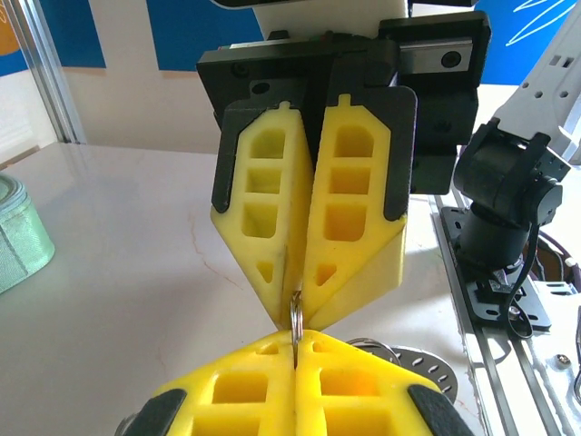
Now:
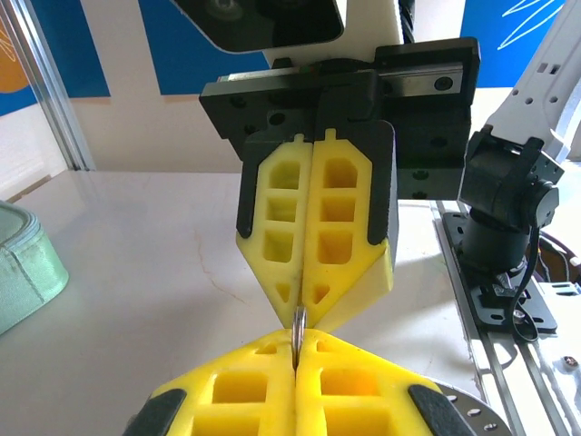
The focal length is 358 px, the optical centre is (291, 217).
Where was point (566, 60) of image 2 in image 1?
[579, 53]
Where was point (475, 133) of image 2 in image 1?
[481, 125]
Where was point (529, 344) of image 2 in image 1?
[523, 341]
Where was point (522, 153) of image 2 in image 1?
[528, 147]
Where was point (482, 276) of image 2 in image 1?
[479, 271]
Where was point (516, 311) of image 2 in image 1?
[511, 307]
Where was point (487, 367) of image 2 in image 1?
[481, 361]
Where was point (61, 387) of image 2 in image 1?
[43, 362]
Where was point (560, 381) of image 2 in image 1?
[552, 379]
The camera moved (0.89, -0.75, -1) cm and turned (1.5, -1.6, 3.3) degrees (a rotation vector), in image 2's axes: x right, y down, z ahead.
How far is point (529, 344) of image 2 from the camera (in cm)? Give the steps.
Same point in image 1: (523, 341)
Lens distortion: small
With the camera's turn undone = (523, 341) rotated by (-1.5, 1.6, -3.3) degrees = (547, 340)
Disparity in x = 547 - 529 = 18 px
Pixels from centre = 547 - 291 = 256 px
Depth = (focal length * move right - pixels from centre * move ahead) / disparity = (358 * 0.89 - 256 * (-1)) / 18 = (318.62 - (-256)) / 18 = 574.62 / 18 = 31.9 cm
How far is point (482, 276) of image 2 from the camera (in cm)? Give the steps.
Same point in image 1: (479, 271)
Lens distortion: small
With the camera's turn undone = (479, 271) rotated by (-1.5, 1.6, -3.3) degrees = (496, 270)
Disparity in x = 496 - 482 = 14 px
Pixels from centre = 496 - 291 = 205 px
Depth = (focal length * move right - pixels from centre * move ahead) / disparity = (358 * 0.89 - 205 * (-1)) / 14 = (318.62 - (-205)) / 14 = 523.62 / 14 = 37.4 cm
